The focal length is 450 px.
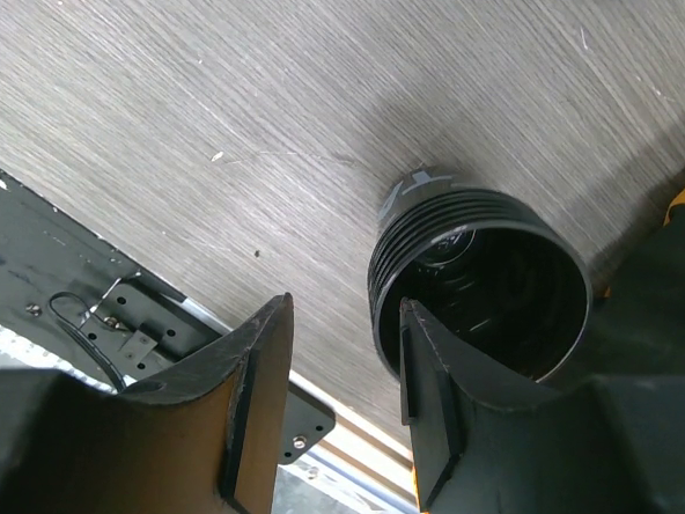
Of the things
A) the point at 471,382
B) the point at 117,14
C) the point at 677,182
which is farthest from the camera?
the point at 677,182

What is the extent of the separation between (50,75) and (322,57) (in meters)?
0.155

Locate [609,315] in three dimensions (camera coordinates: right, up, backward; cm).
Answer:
(16.2, -3.6, -26.9)

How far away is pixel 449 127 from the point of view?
27.4cm

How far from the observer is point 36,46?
252mm

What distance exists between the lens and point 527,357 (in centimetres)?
20.7

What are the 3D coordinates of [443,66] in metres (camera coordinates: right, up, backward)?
(0.059, 0.110, -0.258)

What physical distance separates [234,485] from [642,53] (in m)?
0.306

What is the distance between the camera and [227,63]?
0.842ft

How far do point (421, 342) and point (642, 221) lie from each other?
278 millimetres

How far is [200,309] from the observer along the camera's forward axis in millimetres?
330

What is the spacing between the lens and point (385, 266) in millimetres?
180

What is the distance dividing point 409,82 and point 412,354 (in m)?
0.196

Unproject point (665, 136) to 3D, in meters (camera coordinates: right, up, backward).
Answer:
(0.204, 0.076, -0.276)

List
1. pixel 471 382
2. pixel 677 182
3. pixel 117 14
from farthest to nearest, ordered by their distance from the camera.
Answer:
pixel 677 182, pixel 117 14, pixel 471 382

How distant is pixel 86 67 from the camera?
257 millimetres

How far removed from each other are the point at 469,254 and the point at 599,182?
0.108m

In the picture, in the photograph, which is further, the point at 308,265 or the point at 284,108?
the point at 308,265

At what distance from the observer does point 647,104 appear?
26.8 cm

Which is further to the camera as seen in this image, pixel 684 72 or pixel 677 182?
pixel 677 182

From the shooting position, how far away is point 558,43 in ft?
0.829

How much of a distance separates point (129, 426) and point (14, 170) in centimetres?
30.6
